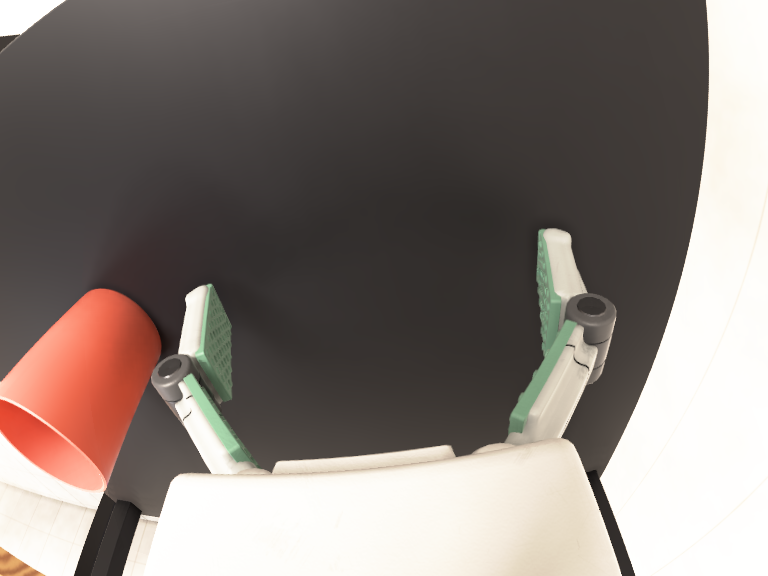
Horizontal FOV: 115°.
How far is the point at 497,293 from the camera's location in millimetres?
183

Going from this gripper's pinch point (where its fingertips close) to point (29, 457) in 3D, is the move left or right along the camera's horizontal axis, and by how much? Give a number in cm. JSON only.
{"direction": "left", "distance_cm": 17.8}

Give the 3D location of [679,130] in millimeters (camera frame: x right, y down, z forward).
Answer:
(142, -76, 135)

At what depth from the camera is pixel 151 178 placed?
0.14 metres

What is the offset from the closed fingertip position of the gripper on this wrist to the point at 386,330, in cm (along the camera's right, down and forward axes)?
(0.5, 2.5, 3.5)

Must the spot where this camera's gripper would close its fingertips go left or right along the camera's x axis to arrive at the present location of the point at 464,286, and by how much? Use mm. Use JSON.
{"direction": "right", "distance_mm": 42}

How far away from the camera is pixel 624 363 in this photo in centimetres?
21.7

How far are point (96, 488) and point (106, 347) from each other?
0.07 meters

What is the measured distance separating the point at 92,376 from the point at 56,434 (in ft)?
0.21

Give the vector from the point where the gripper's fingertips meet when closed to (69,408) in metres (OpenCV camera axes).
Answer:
(-0.123, 0.052, -0.045)

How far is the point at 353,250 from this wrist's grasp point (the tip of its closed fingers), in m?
0.02

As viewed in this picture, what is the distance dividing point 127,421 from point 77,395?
36mm

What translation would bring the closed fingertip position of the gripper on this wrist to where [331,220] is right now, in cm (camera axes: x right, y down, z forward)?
(-1.8, -2.5, 0.2)

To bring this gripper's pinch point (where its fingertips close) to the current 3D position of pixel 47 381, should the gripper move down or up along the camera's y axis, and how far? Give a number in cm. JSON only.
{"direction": "down", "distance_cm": 4.2}

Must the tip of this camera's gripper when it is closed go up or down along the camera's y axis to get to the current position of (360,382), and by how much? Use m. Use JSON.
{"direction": "down", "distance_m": 0.057}

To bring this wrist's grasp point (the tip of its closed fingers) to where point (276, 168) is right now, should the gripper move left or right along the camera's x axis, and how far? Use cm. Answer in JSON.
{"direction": "left", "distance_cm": 4.0}

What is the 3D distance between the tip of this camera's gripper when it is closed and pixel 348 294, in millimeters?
27

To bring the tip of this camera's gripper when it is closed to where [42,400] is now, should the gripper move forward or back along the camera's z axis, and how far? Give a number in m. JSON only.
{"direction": "back", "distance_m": 0.053}

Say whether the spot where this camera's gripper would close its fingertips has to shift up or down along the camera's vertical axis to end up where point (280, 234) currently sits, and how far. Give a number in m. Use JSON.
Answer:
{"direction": "up", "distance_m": 0.020}

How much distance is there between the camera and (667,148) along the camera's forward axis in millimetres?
141
